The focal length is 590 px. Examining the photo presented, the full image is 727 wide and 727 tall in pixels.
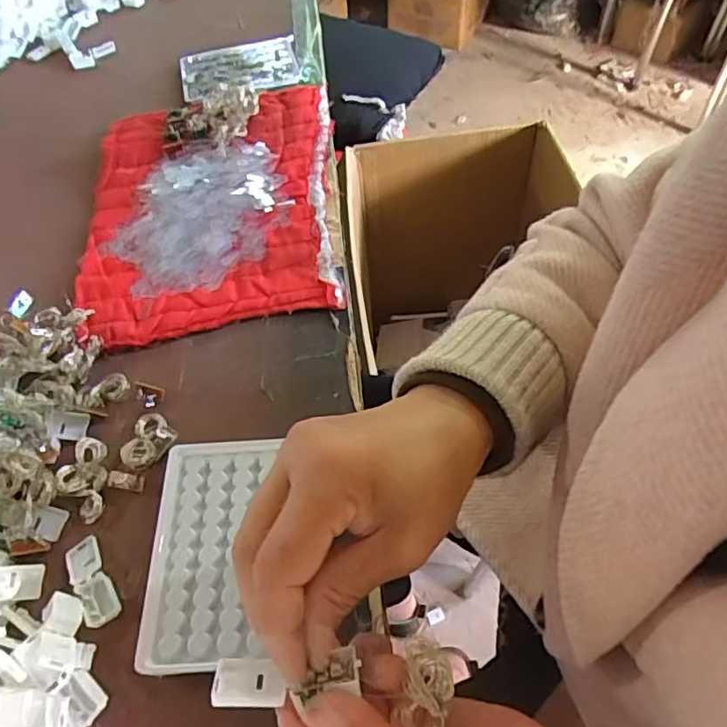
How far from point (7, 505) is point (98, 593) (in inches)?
3.32

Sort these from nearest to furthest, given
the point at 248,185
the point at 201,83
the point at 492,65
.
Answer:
the point at 248,185 < the point at 201,83 < the point at 492,65

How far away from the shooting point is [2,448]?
38.0 cm

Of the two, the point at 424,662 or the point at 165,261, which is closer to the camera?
the point at 424,662

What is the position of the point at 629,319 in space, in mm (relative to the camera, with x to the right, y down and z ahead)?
(108, -18, 239)

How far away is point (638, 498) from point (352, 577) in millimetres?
110

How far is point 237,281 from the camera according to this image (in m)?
0.476

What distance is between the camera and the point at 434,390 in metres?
0.274

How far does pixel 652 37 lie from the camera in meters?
1.673

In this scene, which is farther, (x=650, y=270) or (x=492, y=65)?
(x=492, y=65)

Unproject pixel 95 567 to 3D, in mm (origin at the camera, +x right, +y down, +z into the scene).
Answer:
(-161, 122, 352)

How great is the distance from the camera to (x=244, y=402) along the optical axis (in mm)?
420

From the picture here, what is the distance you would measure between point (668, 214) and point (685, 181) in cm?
1.3

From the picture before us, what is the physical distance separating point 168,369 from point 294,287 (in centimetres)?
11.5

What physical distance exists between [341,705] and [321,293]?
12.08 inches

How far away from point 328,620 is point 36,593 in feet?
0.732

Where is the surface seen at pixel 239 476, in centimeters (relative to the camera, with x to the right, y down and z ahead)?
(-7.8, 7.1, 36.8)

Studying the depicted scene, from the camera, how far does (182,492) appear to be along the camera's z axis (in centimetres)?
36.5

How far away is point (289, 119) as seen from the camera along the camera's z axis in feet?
1.959

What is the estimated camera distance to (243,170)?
21.64 inches

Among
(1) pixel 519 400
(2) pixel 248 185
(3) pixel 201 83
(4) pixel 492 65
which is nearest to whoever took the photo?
(1) pixel 519 400

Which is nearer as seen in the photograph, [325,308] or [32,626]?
[32,626]

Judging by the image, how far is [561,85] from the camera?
1815mm
